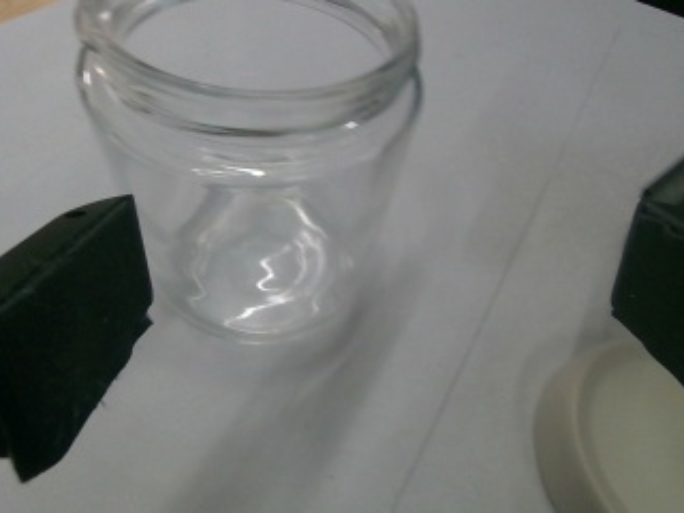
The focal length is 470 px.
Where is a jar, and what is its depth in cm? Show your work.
Pixel: (263, 180)
Edge pixels: (114, 172), (396, 172)
Apparent size = 396 - 114 = 282 px
Physical size ≈ 13.0 cm
Distance = focal length × physical size / apparent size = 470 × 13.0 / 282 = 21.7 cm
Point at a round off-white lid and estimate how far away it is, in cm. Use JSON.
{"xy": [638, 454], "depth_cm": 14.6}
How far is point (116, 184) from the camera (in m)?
0.199
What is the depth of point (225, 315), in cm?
17.3
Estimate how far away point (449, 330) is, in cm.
18.4
